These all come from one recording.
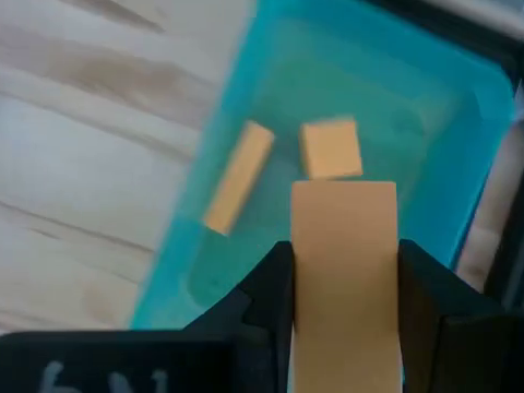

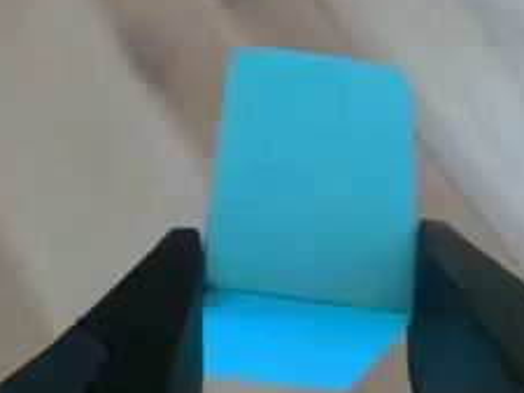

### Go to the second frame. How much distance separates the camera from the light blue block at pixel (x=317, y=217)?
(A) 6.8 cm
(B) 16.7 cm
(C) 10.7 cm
C

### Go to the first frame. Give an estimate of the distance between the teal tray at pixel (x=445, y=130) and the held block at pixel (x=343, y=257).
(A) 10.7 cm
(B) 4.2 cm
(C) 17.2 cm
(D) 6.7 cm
C

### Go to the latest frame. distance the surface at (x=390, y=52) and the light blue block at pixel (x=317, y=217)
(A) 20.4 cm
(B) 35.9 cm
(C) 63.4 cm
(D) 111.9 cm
A

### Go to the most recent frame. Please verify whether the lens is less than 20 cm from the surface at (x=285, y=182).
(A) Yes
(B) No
A

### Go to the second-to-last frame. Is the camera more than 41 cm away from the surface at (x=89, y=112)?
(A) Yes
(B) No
B

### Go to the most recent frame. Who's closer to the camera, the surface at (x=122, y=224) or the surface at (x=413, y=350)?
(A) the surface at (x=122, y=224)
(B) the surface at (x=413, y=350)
B

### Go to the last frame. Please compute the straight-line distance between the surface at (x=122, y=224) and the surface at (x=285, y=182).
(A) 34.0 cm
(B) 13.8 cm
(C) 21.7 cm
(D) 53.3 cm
C

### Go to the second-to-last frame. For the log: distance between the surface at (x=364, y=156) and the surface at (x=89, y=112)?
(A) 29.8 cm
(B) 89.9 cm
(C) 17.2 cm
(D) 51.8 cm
C

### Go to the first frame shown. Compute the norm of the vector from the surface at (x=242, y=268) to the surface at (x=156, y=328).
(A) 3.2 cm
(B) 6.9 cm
B

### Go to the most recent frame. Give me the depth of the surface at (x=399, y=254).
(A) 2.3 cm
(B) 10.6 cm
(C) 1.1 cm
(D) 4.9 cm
B

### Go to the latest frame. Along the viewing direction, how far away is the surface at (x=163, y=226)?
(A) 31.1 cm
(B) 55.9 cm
A

